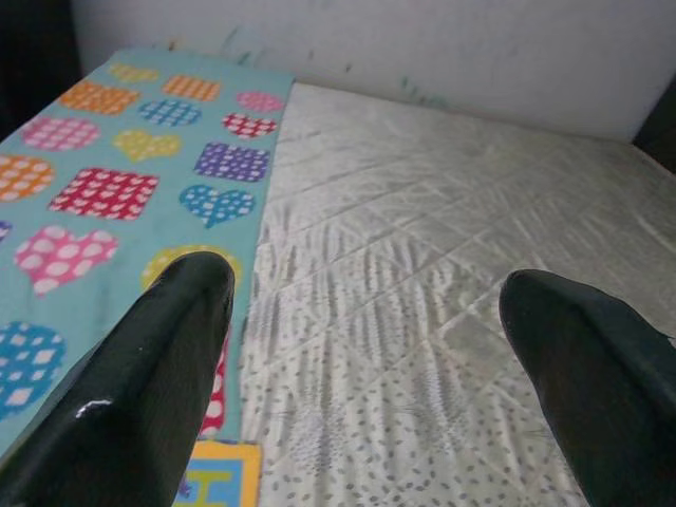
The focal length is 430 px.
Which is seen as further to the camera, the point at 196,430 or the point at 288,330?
the point at 288,330

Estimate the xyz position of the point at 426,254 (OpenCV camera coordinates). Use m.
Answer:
(0.149, -0.003, 0.745)

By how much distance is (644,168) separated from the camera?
4.398 feet

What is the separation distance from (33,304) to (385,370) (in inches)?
16.92

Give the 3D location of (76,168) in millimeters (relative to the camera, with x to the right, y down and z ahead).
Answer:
(-450, -150, 732)

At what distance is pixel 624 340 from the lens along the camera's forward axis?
0.224 feet

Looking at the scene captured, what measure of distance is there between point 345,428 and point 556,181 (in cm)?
94.3

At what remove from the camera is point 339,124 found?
1.120 meters

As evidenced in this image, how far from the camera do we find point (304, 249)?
2.260ft

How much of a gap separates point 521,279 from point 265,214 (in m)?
0.670

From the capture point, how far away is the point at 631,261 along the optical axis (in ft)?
2.872

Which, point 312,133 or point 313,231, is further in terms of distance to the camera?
point 312,133

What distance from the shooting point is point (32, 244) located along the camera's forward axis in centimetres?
58.2

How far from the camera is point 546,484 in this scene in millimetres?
460

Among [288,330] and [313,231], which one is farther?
[313,231]

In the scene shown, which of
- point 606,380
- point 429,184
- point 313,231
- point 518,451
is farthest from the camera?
point 429,184

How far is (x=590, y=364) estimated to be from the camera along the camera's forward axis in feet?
0.236

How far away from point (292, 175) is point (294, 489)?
0.596m

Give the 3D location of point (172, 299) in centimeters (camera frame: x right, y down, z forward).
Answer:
(-3.0, 0.8, 7.7)

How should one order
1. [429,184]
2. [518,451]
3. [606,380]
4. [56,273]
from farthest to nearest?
[429,184] → [56,273] → [518,451] → [606,380]

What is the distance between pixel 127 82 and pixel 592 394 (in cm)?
117.0

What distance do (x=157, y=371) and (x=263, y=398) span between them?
0.439 m

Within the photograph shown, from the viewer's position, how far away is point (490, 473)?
45.7cm
